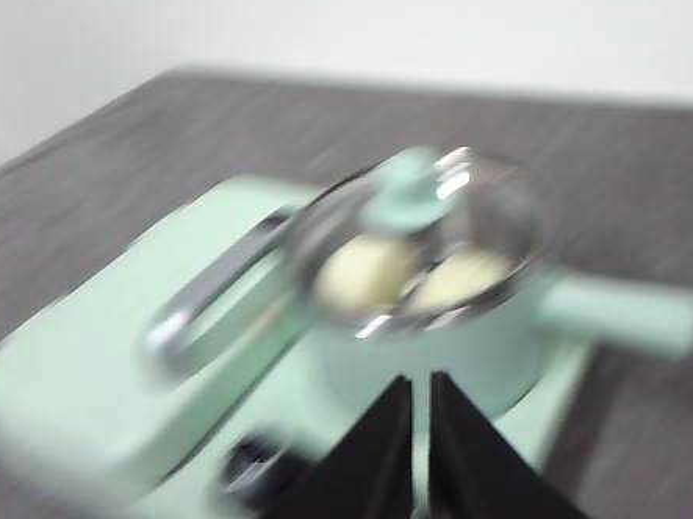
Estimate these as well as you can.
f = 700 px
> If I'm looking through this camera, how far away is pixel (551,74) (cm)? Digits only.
80.6
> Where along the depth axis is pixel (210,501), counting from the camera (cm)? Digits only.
40.2
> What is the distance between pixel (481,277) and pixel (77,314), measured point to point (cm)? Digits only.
28.5
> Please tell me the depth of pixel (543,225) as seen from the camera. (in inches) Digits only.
15.0
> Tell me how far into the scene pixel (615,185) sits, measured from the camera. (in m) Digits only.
0.648
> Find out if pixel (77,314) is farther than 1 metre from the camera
no
